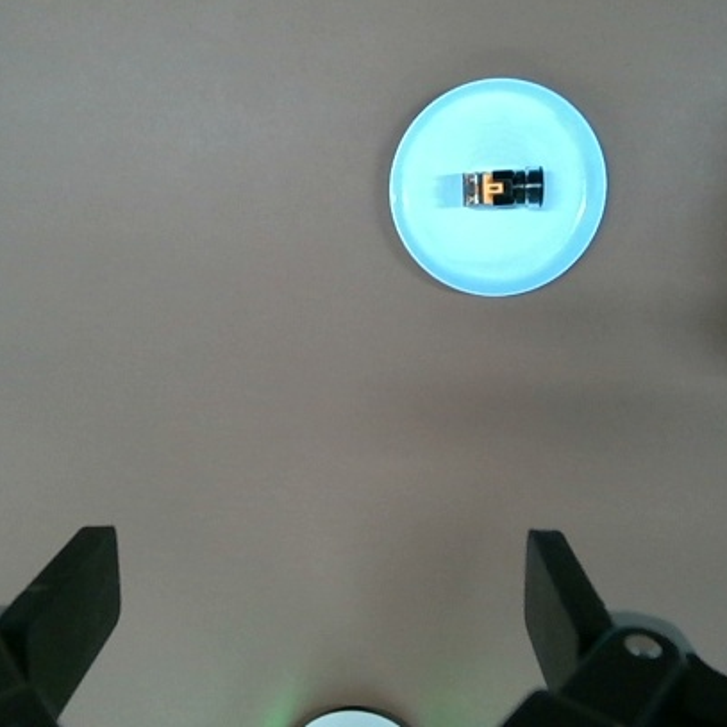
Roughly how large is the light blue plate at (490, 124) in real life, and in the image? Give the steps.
Real size ≈ 18.6 cm
Edges: (420, 265), (576, 109)
Size in pixels = √((576 - 420)² + (265 - 109)²) = 221 px
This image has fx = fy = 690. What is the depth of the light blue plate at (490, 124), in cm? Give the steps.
Distance = focal length × real size / size in pixels = 690 × 18.6 / 221 = 58.1 cm
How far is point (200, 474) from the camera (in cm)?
67.0
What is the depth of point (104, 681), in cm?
71.2
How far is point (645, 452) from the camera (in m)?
0.647
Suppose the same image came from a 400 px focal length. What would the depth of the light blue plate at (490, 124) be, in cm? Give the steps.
Distance = focal length × real size / size in pixels = 400 × 18.6 / 221 = 33.7 cm
